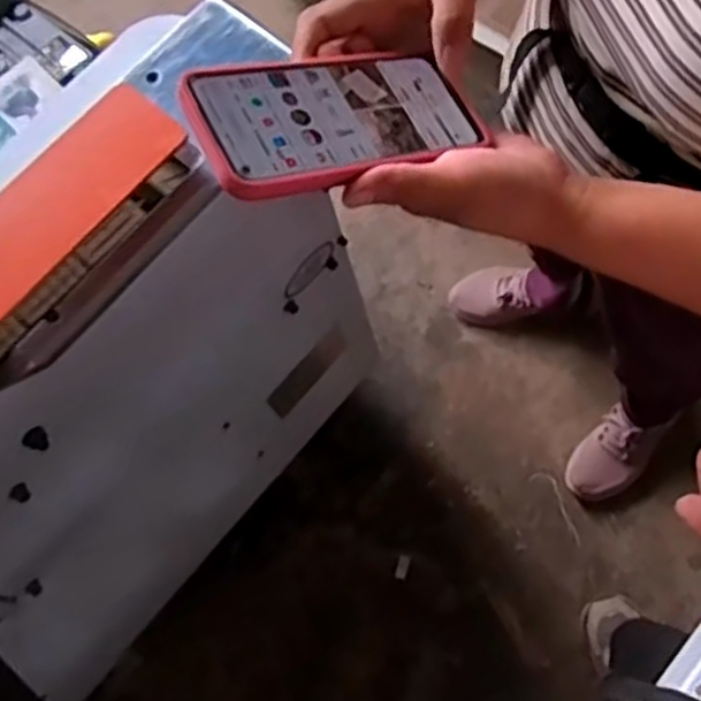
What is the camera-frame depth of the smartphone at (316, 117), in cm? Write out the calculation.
Edge pixels: (199, 146), (482, 121)
Real span parallel to the image plane ≈ 15.4 cm
Span in pixels = sqrt((482 - 199)^2 + (146 - 121)^2) = 284 px
Focal length ≈ 850 px
Depth = focal length * real span / span in pixels = 850 * 15.4 / 284 = 46.1 cm
